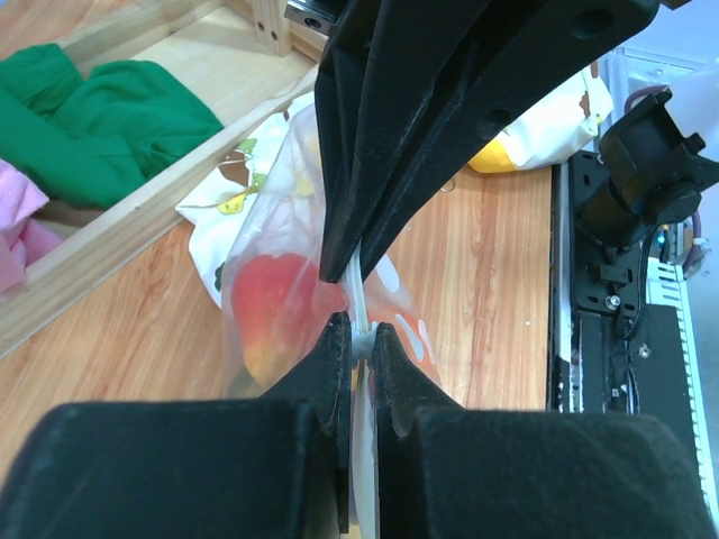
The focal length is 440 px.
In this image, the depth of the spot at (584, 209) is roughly 449 millimeters.
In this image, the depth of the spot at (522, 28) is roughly 91 millimeters.
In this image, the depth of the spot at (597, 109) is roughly 449 millimeters.
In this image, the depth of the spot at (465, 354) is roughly 393 millimeters.
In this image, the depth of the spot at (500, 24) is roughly 94 millimeters.
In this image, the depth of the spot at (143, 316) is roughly 388 millimeters.
